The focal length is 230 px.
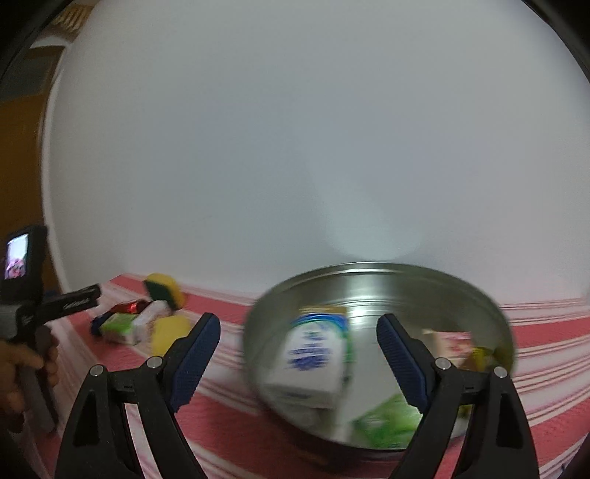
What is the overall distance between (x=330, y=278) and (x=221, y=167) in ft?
0.912

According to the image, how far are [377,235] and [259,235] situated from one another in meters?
0.209

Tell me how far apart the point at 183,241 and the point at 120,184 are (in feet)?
0.905

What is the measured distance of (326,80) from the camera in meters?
0.276

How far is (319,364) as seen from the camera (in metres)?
0.188

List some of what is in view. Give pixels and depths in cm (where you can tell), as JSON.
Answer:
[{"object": "white-blue tissue pack", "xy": [313, 353], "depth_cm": 19.8}, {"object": "metal basin", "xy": [368, 272], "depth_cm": 36.9}, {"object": "green packet", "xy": [387, 423]}]

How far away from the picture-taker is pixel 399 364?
3.16 inches

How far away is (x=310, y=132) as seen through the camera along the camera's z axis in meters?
0.326

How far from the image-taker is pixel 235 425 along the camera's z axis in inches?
6.53

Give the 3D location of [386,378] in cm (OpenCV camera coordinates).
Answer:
(10.7, 14.8, 21.7)

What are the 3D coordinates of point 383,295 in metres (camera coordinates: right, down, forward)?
(0.152, 0.074, 0.361)

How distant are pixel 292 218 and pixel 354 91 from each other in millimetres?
238

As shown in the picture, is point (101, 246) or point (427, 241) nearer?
point (427, 241)

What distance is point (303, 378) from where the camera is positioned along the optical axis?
0.177 meters

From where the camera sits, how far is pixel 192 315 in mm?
356

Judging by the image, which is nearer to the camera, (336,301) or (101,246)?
(336,301)

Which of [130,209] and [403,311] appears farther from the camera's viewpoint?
[130,209]

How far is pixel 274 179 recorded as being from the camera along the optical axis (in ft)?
1.211
